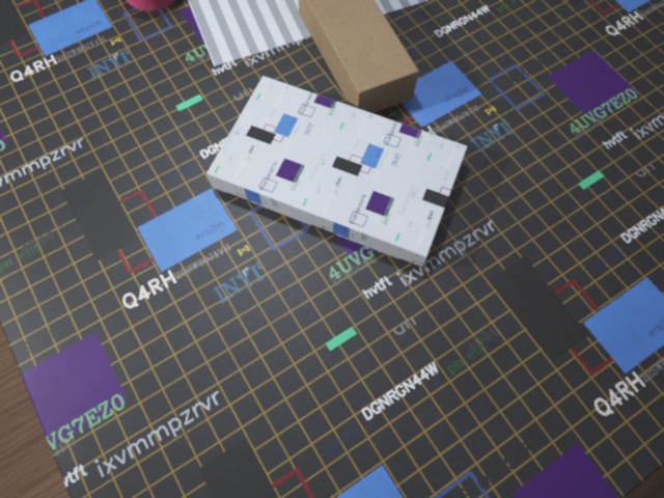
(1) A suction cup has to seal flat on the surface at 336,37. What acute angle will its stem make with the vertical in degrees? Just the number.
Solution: 1
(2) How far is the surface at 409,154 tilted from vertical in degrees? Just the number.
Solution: 90
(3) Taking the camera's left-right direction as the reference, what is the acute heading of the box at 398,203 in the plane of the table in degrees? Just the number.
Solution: 22
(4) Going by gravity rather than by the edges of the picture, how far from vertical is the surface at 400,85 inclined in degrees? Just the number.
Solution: 0
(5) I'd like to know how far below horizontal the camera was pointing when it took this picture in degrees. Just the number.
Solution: 69
